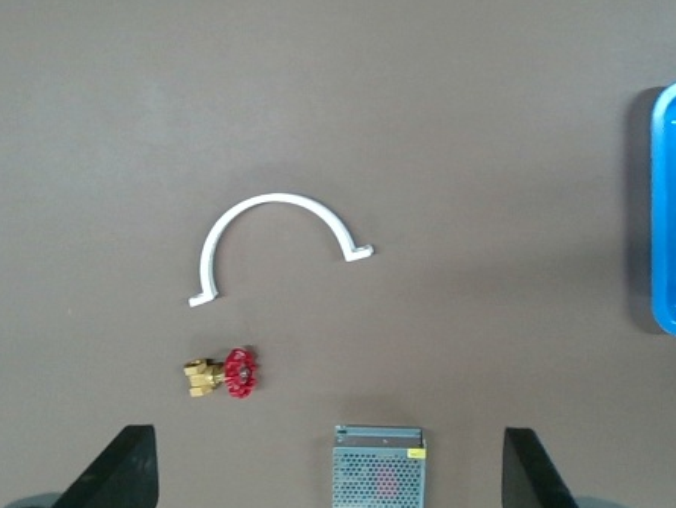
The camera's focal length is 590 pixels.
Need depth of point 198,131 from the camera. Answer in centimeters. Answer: 62.2 cm
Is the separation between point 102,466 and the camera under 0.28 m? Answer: Yes
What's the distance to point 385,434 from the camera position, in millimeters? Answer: 657 mm
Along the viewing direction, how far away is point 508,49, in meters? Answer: 0.592 m
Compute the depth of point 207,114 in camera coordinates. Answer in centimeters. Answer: 61.8 cm
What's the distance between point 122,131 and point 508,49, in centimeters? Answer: 41.1 cm
